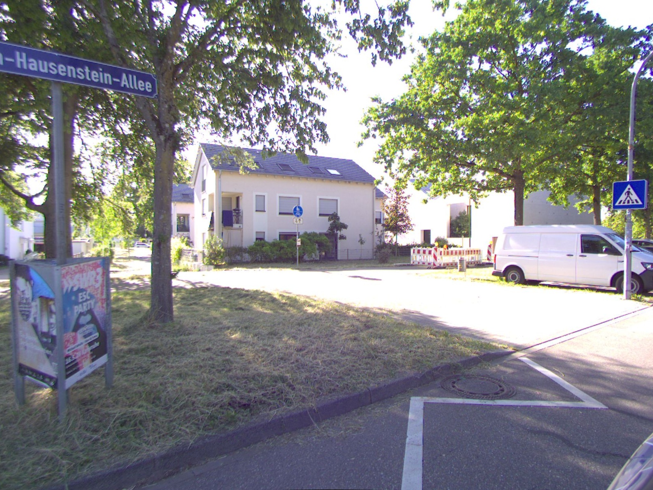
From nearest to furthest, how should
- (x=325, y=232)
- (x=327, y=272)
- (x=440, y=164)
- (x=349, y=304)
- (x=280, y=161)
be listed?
1. (x=349, y=304)
2. (x=440, y=164)
3. (x=327, y=272)
4. (x=325, y=232)
5. (x=280, y=161)

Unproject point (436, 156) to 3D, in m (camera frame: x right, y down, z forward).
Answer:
(5.27, -4.12, 19.37)

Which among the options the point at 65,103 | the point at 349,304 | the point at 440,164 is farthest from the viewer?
the point at 440,164

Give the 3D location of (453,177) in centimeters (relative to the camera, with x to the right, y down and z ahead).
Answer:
(772, -398, 2449)

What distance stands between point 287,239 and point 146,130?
25.7 m

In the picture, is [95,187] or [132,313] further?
[95,187]

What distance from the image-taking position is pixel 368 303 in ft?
31.5

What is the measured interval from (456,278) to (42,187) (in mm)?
15911

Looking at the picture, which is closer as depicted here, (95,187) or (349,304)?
(349,304)

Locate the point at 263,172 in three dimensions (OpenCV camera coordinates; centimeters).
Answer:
(-502, -557, 3229)

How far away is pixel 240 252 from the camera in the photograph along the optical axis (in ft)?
97.2

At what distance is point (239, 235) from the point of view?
31.9 metres

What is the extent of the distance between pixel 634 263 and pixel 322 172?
2672 cm

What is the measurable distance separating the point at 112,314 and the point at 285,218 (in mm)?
26873

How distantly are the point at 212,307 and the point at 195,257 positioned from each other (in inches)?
1080

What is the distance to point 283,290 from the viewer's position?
1185 cm

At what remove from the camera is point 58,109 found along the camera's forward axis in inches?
115

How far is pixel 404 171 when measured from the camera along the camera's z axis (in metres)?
21.9

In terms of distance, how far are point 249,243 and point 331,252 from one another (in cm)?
753

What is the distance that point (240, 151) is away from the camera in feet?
52.7

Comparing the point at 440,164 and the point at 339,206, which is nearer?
the point at 440,164

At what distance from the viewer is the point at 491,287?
41.6 feet

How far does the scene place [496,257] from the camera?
49.1 feet
